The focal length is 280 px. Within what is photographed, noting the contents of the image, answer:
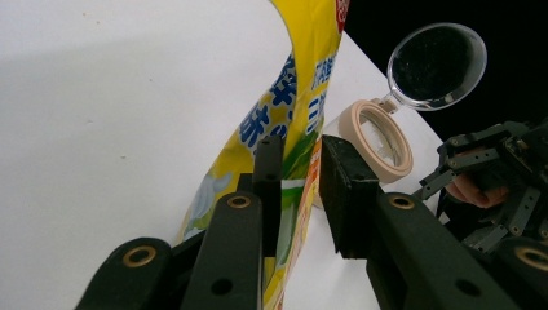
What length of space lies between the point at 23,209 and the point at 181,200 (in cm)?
9.3

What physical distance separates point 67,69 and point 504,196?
0.390 m

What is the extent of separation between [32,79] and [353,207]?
0.789 feet

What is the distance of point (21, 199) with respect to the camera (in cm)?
16.5

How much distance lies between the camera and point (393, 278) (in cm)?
6.8

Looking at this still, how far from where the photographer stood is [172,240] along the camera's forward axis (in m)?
0.201

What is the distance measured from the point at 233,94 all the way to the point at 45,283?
22.0cm

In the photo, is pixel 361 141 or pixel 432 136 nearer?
pixel 361 141

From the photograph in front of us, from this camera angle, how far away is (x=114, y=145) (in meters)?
0.210

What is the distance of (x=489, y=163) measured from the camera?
0.250 meters

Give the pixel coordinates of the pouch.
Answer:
(304, 78)

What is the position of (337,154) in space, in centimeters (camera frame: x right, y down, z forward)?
(2.1, 0.0, 9.2)

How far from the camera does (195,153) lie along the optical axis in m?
0.246

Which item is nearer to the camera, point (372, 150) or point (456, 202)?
point (372, 150)

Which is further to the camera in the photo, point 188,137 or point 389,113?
point 389,113

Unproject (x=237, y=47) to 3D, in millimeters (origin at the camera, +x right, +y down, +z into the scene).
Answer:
(-46, -135, 348)

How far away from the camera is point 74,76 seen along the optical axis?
0.712ft

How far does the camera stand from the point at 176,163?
0.231 metres
